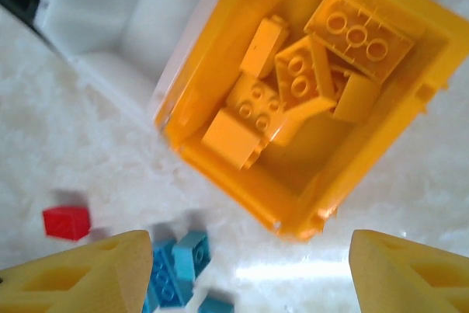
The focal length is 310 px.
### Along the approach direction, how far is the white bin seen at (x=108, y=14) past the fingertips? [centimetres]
20.5

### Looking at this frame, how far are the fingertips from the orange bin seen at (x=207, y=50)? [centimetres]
12.1

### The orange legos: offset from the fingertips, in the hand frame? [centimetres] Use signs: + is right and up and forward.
(3.4, 1.3, 13.2)

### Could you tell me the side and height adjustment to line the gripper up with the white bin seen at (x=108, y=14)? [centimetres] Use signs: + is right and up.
(-11.8, 4.9)

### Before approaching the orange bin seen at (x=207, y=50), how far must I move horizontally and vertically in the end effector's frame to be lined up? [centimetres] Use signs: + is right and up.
(-2.4, 3.7)

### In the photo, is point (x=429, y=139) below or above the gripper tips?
above

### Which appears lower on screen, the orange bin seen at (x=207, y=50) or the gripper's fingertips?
the gripper's fingertips

